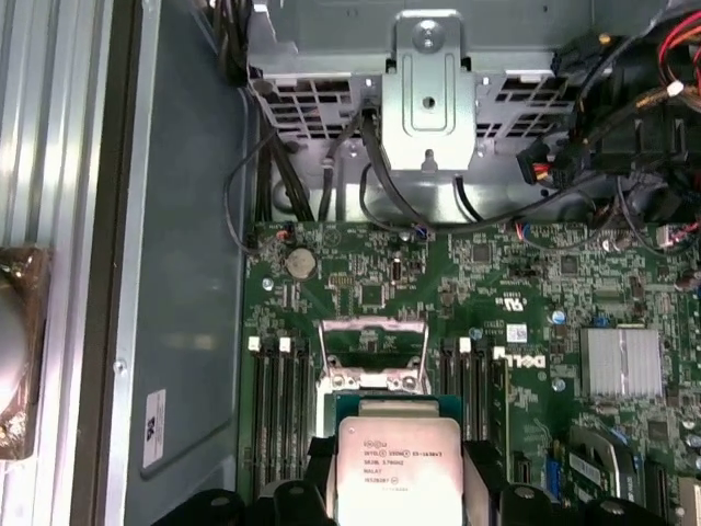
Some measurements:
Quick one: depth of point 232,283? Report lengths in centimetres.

28.5 centimeters from the camera.

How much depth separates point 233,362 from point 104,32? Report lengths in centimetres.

6.2 centimeters, approximately.

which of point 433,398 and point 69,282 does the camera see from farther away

I think point 69,282.

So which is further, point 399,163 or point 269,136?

It would be point 269,136.

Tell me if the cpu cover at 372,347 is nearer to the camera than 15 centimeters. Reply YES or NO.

NO.

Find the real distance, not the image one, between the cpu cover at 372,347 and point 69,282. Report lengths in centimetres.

Approximately 23.8 centimeters.

